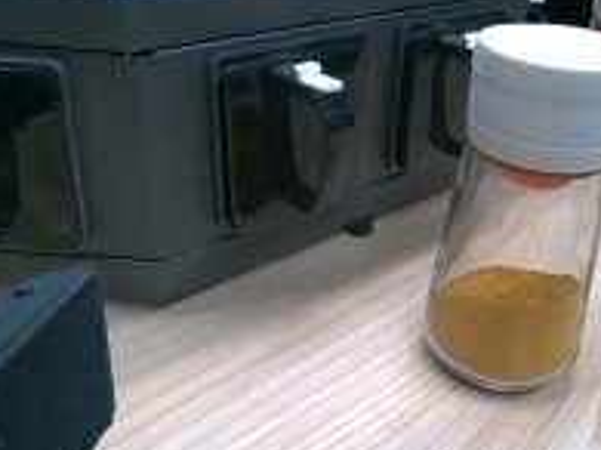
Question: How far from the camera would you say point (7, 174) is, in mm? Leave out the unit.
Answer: 322

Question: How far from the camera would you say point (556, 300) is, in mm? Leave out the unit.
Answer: 280

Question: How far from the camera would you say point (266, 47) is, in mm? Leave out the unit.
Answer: 330

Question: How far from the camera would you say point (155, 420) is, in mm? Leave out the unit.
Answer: 287

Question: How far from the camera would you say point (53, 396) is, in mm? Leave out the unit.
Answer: 83

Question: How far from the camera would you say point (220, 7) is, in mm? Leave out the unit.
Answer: 307

